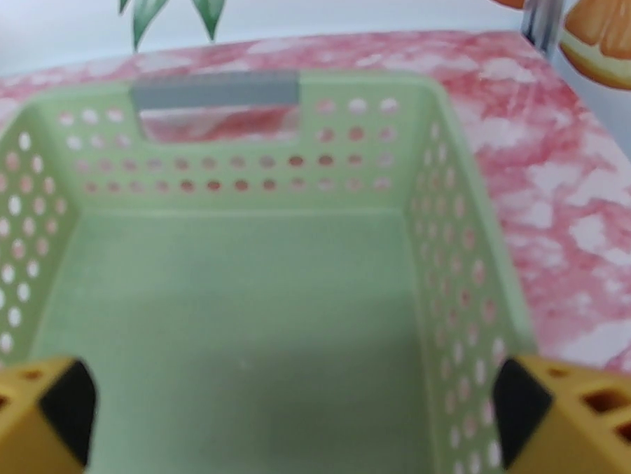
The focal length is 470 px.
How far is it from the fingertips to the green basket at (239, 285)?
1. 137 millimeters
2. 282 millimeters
1
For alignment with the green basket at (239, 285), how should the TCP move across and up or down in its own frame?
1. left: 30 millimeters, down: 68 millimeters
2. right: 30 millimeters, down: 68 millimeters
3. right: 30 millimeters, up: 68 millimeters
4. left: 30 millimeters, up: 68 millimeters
1
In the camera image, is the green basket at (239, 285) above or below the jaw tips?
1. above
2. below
1
